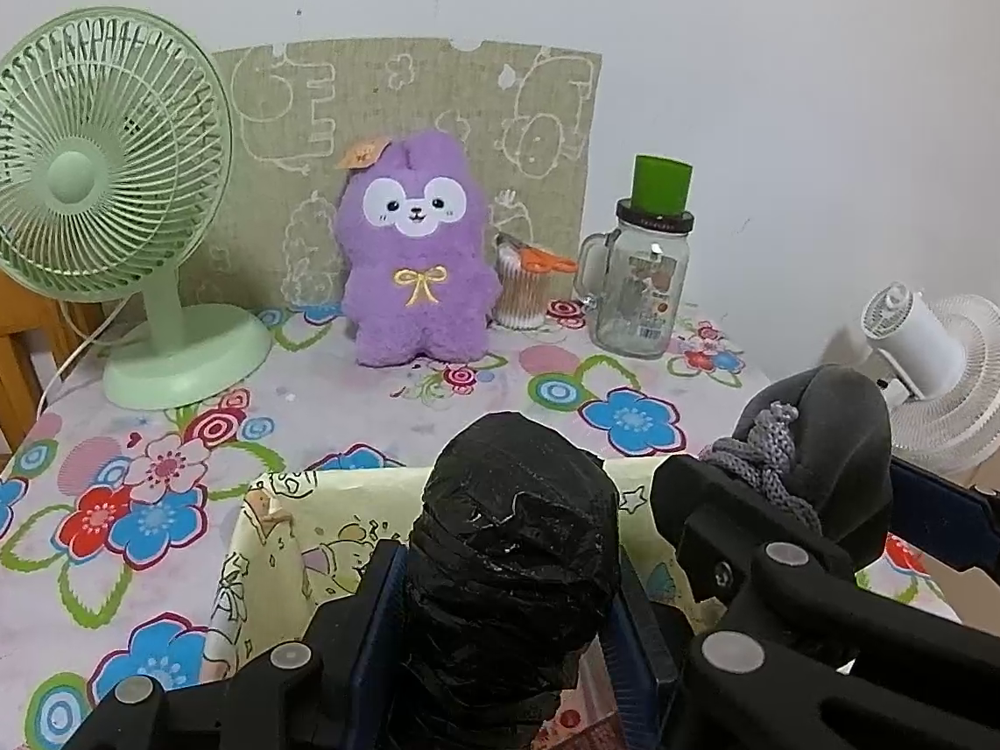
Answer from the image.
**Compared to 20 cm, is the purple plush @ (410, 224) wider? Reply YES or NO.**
NO.

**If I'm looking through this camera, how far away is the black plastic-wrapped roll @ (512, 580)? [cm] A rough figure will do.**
Approx. 9 cm.

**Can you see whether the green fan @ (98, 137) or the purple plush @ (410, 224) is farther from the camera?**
The purple plush.

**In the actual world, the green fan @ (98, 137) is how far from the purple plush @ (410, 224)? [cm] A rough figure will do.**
Approx. 27 cm.

